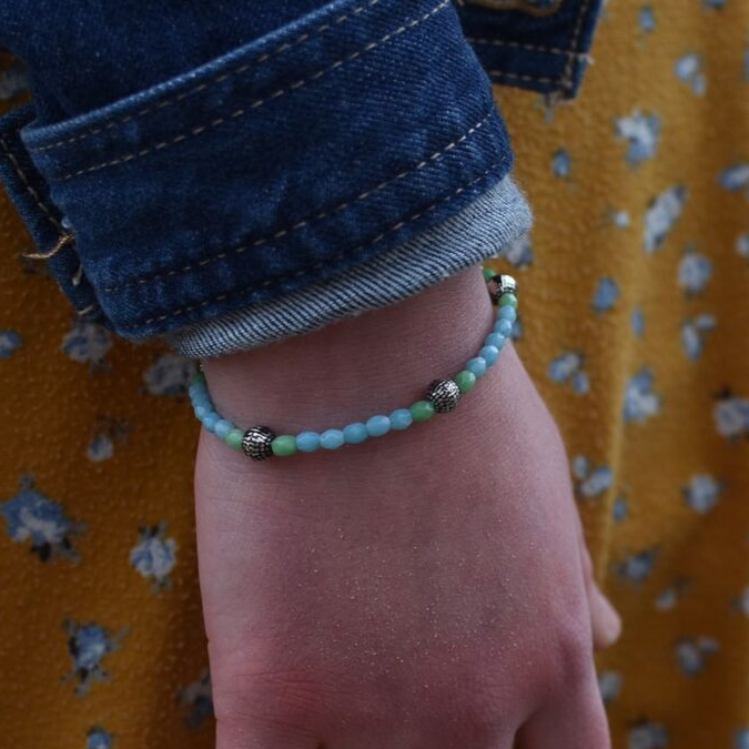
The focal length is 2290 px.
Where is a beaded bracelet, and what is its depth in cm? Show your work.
Position in the image: (374, 424)
Endpoints: (231, 446), (513, 331)
Size in pixels = √((513 - 231)² + (446 - 331)²) = 305 px
Actual size ≈ 5.9 cm
Distance = focal length · actual size / size in pixels = 2290 · 5.9 / 305 = 44.3 cm
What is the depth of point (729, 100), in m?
0.561
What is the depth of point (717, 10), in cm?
55.3
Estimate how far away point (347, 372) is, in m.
0.441
